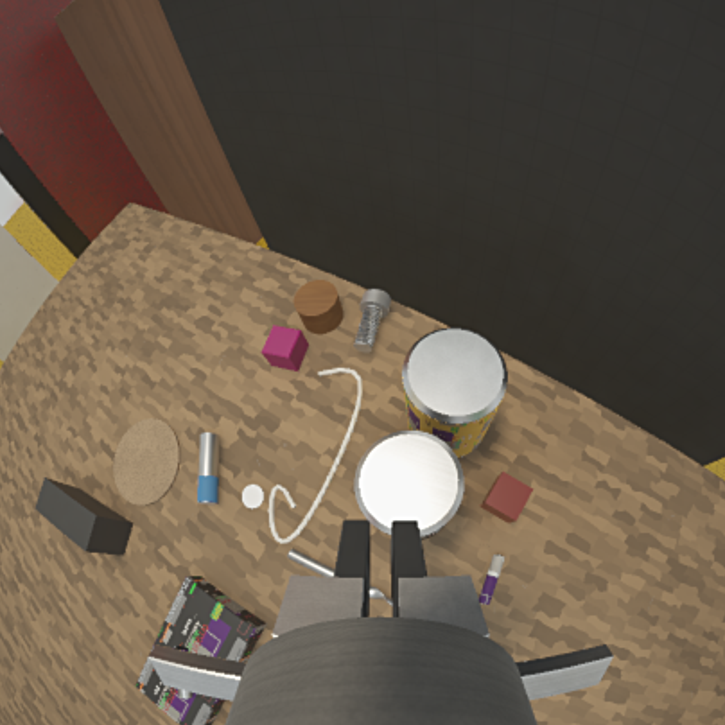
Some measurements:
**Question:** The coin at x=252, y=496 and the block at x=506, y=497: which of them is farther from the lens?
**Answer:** the coin

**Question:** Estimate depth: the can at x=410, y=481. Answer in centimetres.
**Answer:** roughly 21.7 centimetres

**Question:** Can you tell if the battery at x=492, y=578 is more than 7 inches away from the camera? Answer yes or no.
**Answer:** yes

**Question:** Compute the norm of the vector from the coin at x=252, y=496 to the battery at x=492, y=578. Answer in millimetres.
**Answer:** roughly 233 millimetres

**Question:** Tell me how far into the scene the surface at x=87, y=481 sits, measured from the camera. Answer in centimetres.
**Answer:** roughly 38.2 centimetres

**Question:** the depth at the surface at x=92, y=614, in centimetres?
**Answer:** roughly 30.4 centimetres

